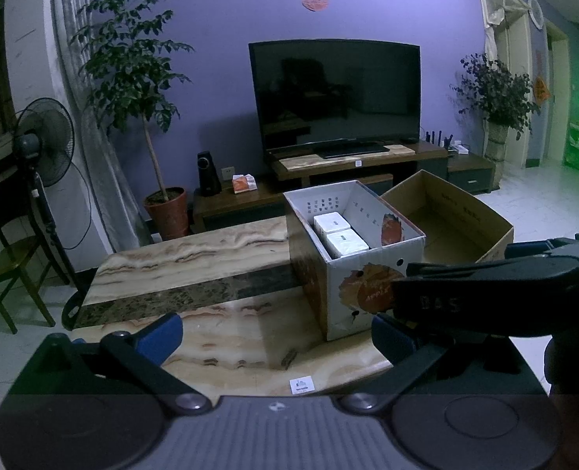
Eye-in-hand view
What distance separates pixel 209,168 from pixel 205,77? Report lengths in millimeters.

Around 578 mm

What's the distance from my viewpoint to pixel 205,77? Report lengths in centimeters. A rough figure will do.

Around 152 cm

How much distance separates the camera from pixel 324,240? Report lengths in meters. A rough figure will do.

Around 0.71 m

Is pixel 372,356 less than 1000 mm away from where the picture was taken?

Yes

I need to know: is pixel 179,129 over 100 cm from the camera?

Yes

